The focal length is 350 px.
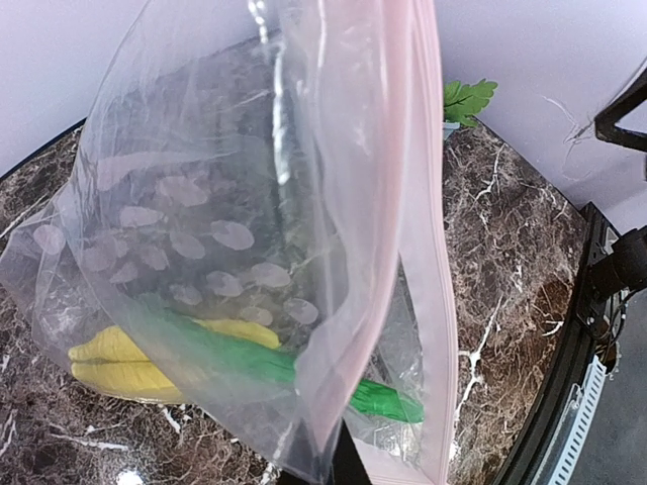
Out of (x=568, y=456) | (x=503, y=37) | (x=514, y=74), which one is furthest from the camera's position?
(x=514, y=74)

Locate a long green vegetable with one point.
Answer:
(261, 359)

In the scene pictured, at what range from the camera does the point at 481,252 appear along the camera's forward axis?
43.4 centimetres

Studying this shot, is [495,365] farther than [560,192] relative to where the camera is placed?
No

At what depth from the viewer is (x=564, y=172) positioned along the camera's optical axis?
1.913ft

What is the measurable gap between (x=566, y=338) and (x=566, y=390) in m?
0.076

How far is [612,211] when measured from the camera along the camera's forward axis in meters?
0.544

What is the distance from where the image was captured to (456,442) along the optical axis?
0.308 m

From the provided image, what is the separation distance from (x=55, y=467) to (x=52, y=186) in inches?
12.83

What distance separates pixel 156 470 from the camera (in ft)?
0.803

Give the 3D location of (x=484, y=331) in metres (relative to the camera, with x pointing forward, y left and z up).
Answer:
(0.378, -0.206, -0.107)

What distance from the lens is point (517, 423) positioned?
1.074 feet

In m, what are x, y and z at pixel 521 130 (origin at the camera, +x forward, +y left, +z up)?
(0.603, -0.426, 0.233)

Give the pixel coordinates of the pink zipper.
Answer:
(429,252)

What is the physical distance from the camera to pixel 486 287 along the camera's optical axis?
1.340 feet

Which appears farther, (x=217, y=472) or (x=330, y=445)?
(x=217, y=472)

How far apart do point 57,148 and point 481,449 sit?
0.654m

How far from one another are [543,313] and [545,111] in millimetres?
401

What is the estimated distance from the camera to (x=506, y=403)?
13.32 inches
